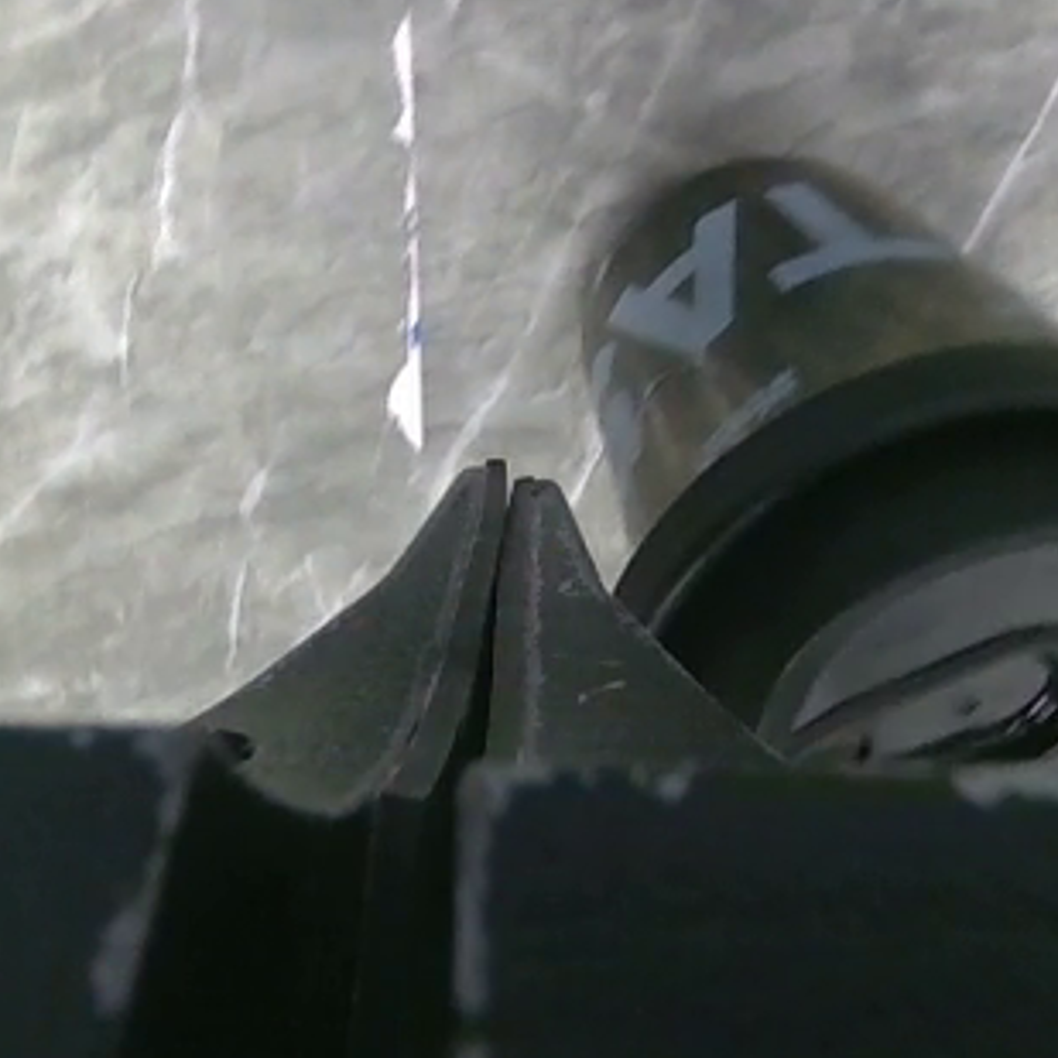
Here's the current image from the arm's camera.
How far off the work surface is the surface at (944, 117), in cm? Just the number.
0.0
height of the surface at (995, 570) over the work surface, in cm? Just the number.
11.4
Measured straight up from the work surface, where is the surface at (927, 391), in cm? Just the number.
9.8
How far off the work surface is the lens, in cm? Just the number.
20.9
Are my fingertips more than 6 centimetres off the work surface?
yes
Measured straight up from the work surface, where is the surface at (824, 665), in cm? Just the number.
11.4
